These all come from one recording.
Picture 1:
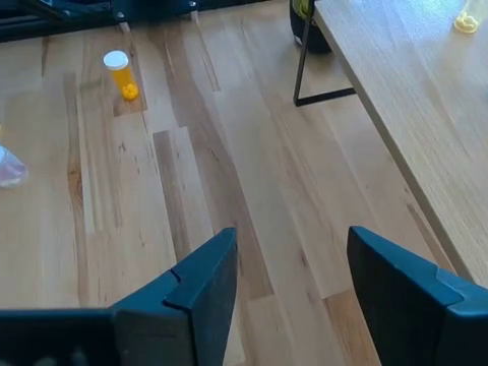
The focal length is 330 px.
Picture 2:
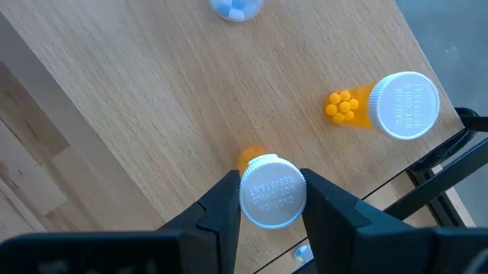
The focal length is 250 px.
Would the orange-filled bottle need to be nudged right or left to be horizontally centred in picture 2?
left

